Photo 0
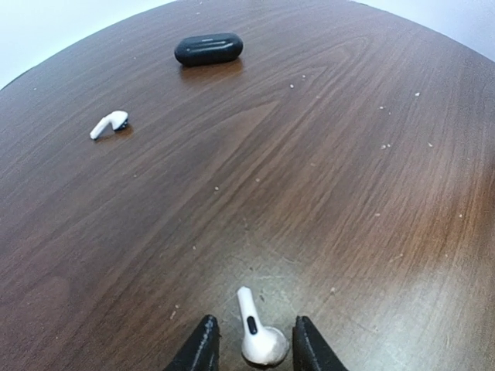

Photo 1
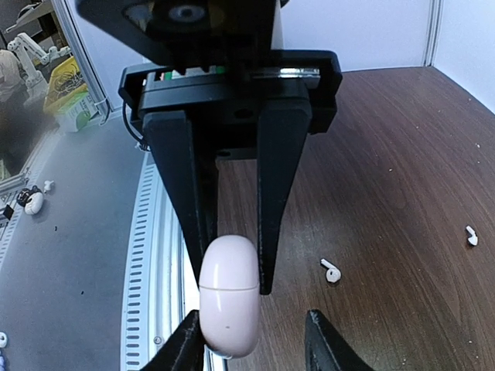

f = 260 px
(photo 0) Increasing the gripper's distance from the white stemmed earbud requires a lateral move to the right.
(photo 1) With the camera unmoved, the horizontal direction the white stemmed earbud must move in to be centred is left.
